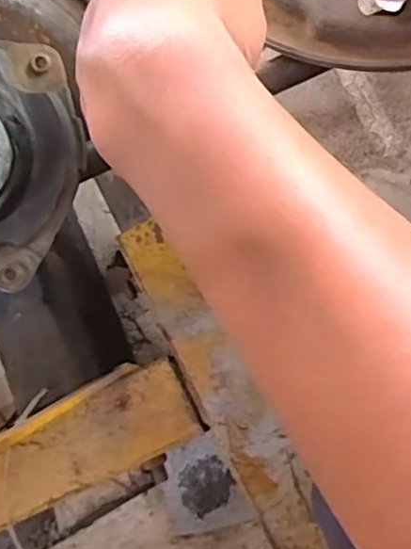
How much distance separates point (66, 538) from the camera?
0.68 m

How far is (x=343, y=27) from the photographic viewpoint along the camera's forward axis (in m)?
0.33

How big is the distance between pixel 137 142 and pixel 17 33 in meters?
0.26

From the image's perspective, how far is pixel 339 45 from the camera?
0.34 meters

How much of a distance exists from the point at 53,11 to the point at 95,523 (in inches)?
20.65

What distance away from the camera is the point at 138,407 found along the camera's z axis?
52.4cm

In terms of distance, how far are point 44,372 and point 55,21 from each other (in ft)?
0.99

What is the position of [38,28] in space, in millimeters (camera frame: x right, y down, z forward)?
(-108, -162, 375)

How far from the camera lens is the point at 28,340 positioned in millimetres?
553

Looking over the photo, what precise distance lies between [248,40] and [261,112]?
52 mm

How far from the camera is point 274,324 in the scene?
15.1 cm

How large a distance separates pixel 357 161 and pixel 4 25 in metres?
0.44

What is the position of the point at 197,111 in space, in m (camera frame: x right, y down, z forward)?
(-0.002, -0.045, 0.154)

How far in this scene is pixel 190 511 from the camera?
65.2 centimetres

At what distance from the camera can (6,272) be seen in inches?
13.96

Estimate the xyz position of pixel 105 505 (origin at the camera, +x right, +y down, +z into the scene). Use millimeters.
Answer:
(-100, 239, 682)

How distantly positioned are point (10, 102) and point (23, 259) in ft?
0.30

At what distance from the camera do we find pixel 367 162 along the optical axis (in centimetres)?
67.5
